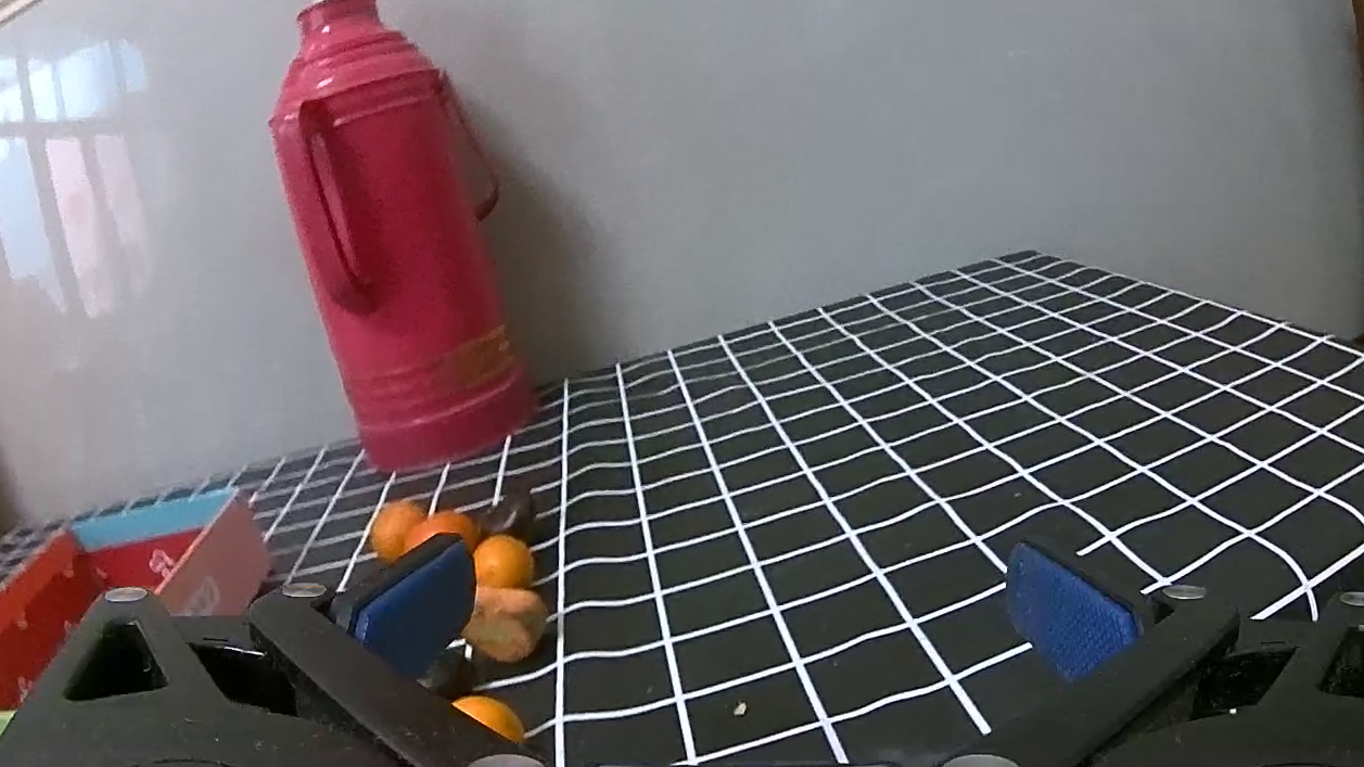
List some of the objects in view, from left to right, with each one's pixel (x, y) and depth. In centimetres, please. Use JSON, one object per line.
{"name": "orange fruit", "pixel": [390, 528], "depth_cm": 41.2}
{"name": "orange fruit", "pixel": [491, 712], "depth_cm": 25.0}
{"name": "orange fruit", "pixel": [500, 561], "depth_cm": 36.4}
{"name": "brown potato", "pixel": [506, 625], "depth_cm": 31.2}

